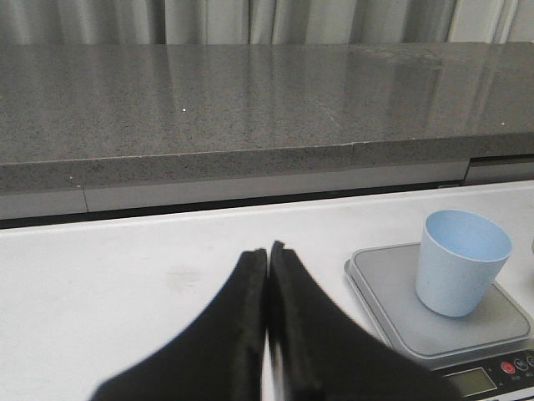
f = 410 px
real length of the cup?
10.0 centimetres
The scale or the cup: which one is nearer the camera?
the cup
